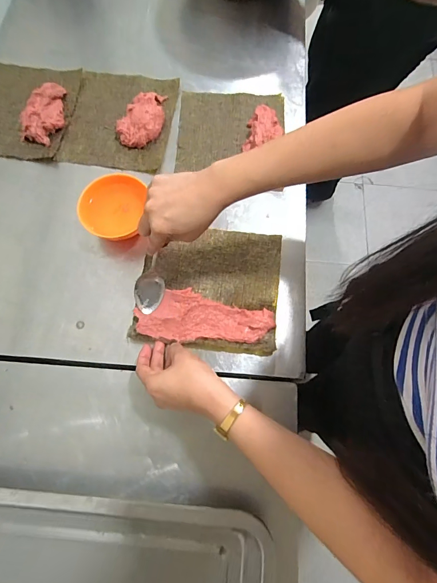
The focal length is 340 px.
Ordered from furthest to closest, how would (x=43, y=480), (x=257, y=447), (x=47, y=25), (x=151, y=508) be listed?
(x=47, y=25) > (x=43, y=480) > (x=151, y=508) > (x=257, y=447)

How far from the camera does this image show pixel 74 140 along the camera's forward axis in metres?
0.576

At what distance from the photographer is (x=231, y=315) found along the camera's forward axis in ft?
1.584

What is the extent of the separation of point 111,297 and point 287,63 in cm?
55.3

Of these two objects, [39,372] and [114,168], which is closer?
[39,372]

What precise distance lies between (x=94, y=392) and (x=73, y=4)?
84.7 cm

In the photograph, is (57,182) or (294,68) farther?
(294,68)

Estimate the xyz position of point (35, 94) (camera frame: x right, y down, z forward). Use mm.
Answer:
(-310, -337, 564)

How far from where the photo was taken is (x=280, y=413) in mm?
457

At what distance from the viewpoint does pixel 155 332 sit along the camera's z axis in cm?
47.0

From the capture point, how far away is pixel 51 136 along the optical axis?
0.570 metres

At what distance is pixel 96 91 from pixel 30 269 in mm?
351

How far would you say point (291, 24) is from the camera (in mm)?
682

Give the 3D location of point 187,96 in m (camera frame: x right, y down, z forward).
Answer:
(-0.055, -0.359, 0.599)

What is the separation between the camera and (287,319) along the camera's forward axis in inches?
18.94

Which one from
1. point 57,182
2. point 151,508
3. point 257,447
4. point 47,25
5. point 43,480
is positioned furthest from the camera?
point 47,25

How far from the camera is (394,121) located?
0.975 feet

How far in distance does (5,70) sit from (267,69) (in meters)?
0.489

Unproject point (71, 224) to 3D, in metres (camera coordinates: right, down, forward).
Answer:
(-0.232, -0.110, 0.539)

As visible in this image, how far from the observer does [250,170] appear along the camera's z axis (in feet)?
1.137

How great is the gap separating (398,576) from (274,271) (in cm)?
34.1

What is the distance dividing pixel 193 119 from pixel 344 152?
358 mm
